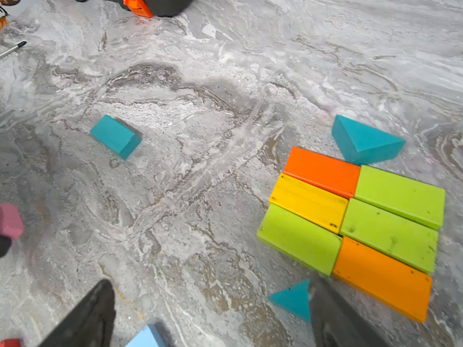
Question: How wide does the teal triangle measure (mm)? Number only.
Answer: 34

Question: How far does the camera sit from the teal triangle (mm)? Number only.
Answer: 231

